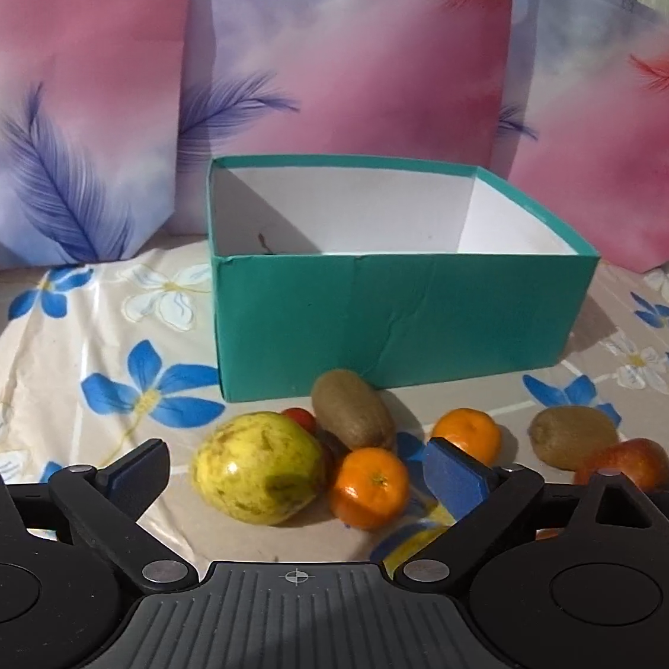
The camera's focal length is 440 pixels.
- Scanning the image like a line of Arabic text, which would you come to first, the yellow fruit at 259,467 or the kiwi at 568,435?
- The kiwi
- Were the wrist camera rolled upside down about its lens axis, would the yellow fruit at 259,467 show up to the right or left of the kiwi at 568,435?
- Right
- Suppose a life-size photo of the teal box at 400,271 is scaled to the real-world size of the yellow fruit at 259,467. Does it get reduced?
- Yes
